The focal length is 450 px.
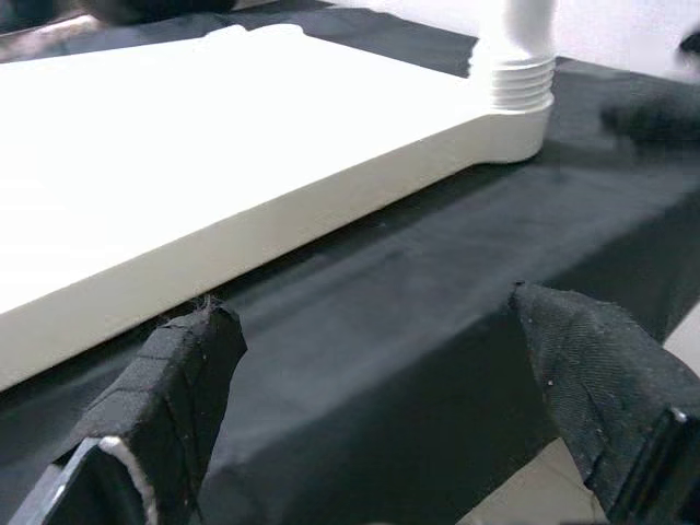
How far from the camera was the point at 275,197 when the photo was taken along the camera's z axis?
0.229 m

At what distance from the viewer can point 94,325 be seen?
0.658 feet

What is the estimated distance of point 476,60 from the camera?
1.007 ft

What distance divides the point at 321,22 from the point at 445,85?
1.790 feet

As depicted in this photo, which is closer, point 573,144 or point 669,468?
point 669,468

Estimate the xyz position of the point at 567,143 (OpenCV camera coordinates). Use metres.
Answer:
(0.164, -0.091, 0.338)

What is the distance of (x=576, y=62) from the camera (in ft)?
1.621

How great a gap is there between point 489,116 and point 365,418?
207 mm

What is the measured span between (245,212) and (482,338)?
13.0cm

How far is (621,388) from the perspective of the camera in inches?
2.76

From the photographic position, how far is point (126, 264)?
19.9 centimetres

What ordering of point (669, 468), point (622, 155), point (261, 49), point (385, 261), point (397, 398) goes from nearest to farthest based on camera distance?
point (669, 468) < point (397, 398) < point (385, 261) < point (622, 155) < point (261, 49)

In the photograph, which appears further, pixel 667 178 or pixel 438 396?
pixel 667 178

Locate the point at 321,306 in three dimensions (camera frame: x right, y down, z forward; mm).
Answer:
(-15, 21, 216)

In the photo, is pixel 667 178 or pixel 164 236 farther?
pixel 667 178

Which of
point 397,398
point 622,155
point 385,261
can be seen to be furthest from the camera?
point 622,155

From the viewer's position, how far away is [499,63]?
29.4cm

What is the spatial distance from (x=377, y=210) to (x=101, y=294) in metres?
0.157

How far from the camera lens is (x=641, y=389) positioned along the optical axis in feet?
0.217

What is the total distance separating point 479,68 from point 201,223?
0.216 metres

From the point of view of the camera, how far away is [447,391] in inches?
7.99

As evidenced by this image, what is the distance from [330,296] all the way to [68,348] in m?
0.120

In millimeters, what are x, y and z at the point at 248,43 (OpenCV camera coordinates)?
(-125, -266, 536)
